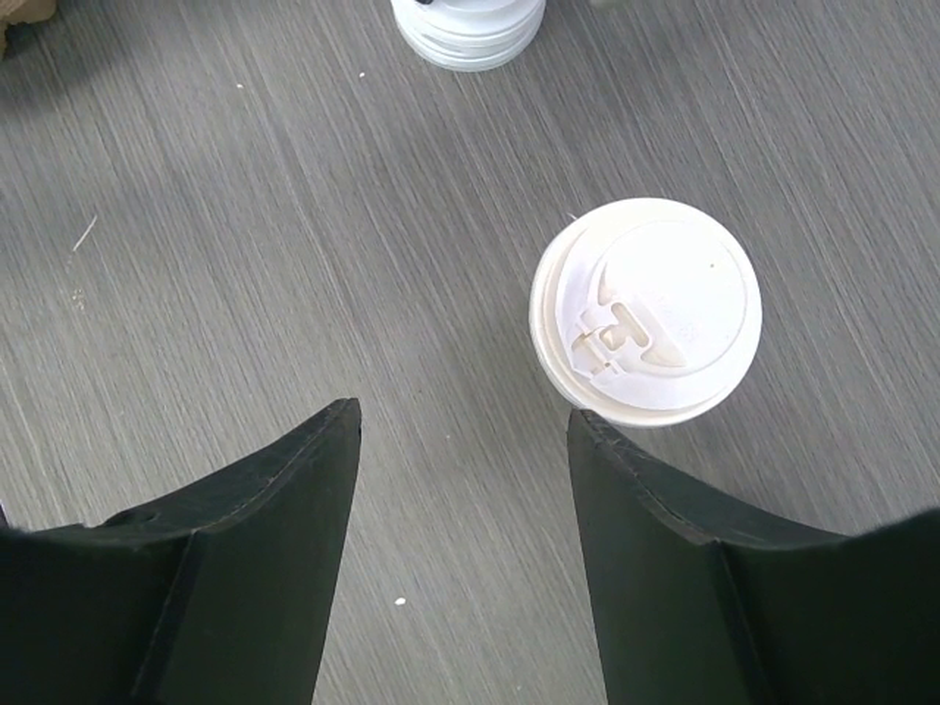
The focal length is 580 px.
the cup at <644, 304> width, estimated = 8.8 cm.
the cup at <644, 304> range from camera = 21.5 cm.
